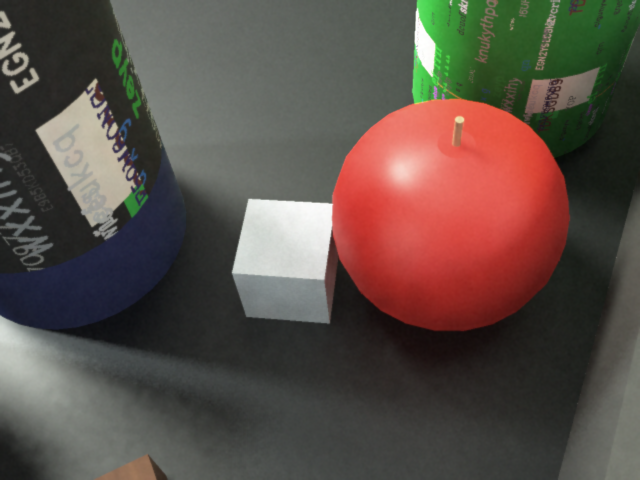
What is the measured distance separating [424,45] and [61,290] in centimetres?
16.0

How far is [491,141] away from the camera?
0.211m

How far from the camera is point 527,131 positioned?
0.221m

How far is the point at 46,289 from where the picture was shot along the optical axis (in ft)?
0.795

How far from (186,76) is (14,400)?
165 millimetres

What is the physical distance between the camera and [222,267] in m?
0.276

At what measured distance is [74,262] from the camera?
0.774 ft

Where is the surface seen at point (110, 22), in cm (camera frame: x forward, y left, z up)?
(20.8, 6.1, 6.3)

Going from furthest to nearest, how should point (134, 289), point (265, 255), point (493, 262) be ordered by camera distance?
point (134, 289) → point (265, 255) → point (493, 262)

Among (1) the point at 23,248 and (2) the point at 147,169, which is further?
(2) the point at 147,169

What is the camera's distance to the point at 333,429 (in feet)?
0.778

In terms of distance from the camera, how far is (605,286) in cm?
26.0

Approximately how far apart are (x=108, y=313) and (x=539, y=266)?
154 millimetres

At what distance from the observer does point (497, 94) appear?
25.9 centimetres

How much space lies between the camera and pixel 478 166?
20.5 centimetres

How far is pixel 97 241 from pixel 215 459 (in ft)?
0.266

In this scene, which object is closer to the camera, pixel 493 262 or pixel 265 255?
pixel 493 262

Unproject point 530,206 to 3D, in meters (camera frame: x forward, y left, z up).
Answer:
(0.206, -0.061, 0.010)

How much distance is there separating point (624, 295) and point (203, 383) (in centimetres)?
14.0

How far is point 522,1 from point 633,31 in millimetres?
54

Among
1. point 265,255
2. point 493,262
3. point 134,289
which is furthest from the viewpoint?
point 134,289

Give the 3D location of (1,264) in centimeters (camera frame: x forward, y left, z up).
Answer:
(22.8, 10.1, -0.8)

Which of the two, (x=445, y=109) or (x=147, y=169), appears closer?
(x=445, y=109)
